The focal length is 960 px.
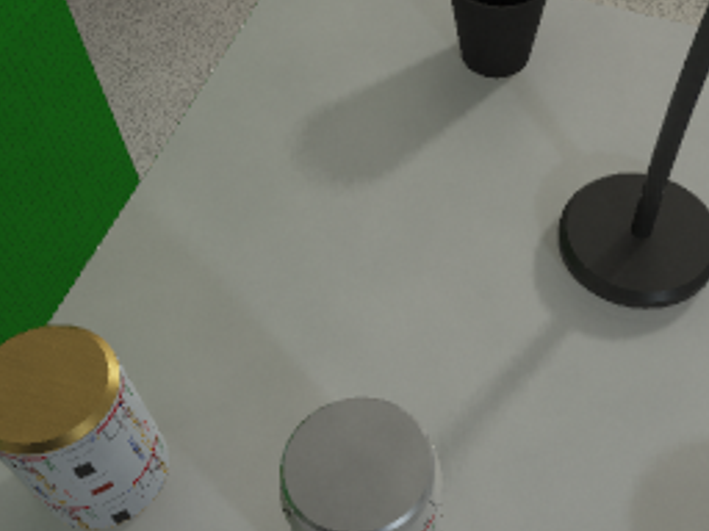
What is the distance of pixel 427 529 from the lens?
0.454 m

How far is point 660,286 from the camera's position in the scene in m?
0.613

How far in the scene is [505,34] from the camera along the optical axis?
2.345 feet

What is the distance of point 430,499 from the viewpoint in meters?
0.449

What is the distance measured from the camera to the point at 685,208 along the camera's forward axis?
0.648 meters
